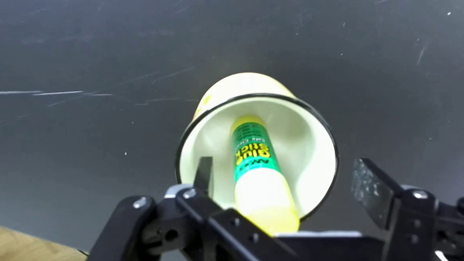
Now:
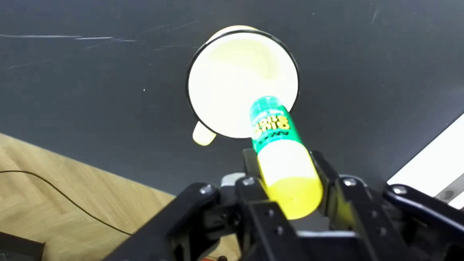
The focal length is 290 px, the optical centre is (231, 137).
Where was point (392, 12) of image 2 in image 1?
[443, 49]
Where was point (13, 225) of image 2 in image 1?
out of view
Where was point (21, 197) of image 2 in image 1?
[11, 236]
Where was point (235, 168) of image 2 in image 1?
hidden
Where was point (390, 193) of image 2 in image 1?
on the gripper
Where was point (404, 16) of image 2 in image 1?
[459, 54]
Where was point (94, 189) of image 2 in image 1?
hidden
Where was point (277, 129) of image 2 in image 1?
moved
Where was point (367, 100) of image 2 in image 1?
[411, 156]
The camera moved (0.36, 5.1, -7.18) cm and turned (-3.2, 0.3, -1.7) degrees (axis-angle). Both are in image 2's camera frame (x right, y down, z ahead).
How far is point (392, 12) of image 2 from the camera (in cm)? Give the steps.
Same point in image 1: (443, 49)
Lens distortion: small
Corrected for the turn = (443, 49) rotated by (3.2, -0.3, 1.7) degrees = (447, 38)
Parallax in x = 447 - 392 = 55 px
Pixels from centre = 447 - 231 = 216 px
Depth = (focal length * move right - pixels from centre * move ahead) / parallax = (290 * 0.36 - 216 * (-7.18)) / 55 = (104.4 - (-1550.88)) / 55 = 1655.28 / 55 = 30.1 cm
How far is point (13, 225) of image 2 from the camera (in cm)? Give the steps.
Same point in image 1: out of view, so can't triangulate
Depth by eye: about 138.6 cm
